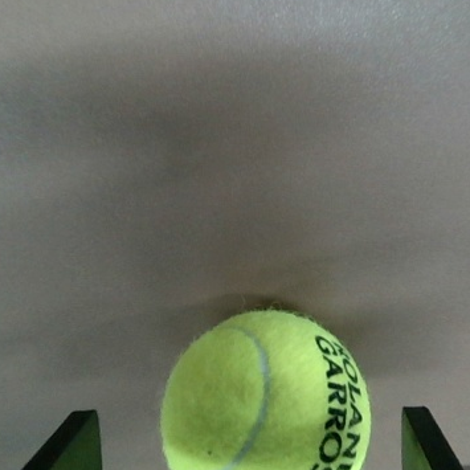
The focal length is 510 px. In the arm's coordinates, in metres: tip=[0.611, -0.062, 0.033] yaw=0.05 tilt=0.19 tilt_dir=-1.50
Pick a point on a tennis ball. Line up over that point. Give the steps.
Tennis ball: pixel (266, 423)
Going straight down, the gripper lands at: (251, 417)
Error right in the image: about 0.006 m
Error up in the image: about 0.014 m
Image right, in the arm's axes = (cos(yaw), sin(yaw)) = (cos(0.05), sin(0.05)) = (0.999, 0.050)
Image up, in the arm's axes = (-sin(yaw), cos(yaw)) = (-0.050, 0.999)
Move = error right * image right + error up * image up = 0.006 * (0.999, 0.050) + 0.014 * (-0.050, 0.999) = (0.005, 0.014) m
New position = tip + move = (0.611, -0.062) + (0.005, 0.014) = (0.616, -0.048) m
Length of the move = sqrt(0.005^2 + 0.014^2) = 0.015 m
Lined up before moving (within 0.02 m)? 0.015 < 0.02, so yes
